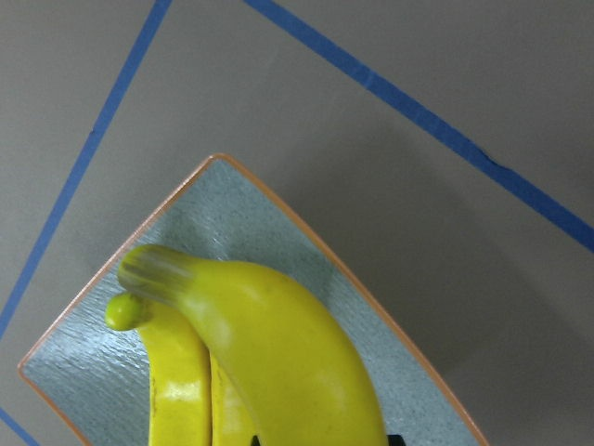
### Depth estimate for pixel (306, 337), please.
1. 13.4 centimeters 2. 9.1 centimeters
1.

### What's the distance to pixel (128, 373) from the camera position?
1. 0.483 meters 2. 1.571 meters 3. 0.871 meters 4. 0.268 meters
4.

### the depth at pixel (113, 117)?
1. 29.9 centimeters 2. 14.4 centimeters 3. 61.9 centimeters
1.

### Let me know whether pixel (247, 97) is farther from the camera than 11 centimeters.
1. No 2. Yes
2.

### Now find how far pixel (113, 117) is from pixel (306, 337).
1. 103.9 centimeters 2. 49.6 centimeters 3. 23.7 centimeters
3.

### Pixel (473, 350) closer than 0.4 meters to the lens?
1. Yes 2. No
1.

